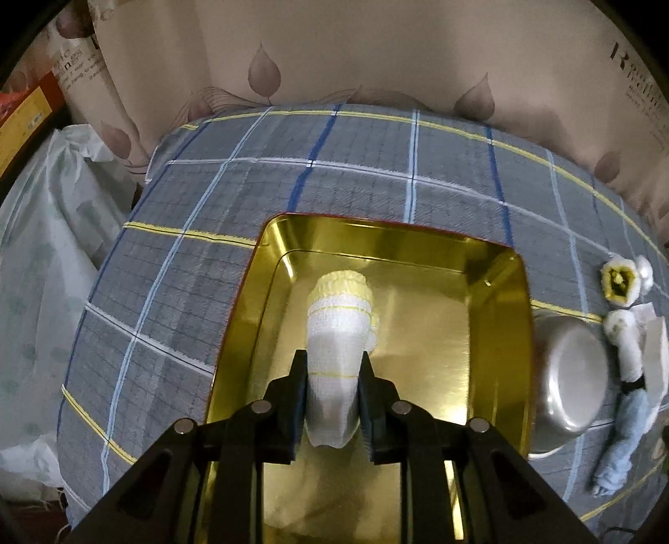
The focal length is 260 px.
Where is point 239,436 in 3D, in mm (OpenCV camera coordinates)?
(-25, 41, 59)

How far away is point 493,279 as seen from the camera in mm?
161

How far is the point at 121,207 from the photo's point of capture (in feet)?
1.742

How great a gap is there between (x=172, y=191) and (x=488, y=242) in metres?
0.324

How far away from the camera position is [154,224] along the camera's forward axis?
23.2 centimetres

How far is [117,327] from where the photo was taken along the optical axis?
0.183m

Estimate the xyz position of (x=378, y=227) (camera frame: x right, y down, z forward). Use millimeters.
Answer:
(30, -38, 157)

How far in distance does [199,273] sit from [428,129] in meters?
0.306

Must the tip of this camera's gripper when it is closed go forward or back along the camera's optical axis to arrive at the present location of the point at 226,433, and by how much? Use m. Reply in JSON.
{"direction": "back", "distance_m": 0.071}

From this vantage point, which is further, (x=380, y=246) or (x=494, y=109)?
(x=494, y=109)

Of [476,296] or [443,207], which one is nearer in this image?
[476,296]

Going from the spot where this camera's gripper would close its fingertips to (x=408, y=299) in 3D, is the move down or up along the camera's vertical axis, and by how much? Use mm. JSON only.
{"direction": "up", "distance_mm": 27}

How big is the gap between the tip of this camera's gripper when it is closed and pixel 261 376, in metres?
0.059

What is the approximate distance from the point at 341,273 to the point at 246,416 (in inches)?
2.66

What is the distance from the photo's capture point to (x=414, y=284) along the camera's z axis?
0.595 ft

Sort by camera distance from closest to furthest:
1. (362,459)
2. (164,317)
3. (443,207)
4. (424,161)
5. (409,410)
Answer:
(409,410)
(362,459)
(164,317)
(443,207)
(424,161)

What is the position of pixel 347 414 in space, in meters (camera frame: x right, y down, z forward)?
(0.007, 0.047, 0.088)

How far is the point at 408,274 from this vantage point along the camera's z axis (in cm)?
18.5

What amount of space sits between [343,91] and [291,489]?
429 millimetres

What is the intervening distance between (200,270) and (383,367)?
16.8 centimetres

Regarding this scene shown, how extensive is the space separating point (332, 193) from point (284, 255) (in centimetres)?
8.3

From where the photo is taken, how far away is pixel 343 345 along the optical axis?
3.67 inches

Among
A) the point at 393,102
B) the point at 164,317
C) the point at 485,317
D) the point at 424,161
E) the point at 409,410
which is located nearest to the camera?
the point at 409,410

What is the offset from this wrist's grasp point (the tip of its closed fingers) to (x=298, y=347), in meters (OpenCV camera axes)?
(-0.021, 0.005, 0.037)

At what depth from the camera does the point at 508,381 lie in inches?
4.99

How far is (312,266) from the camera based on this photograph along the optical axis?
19.1 centimetres
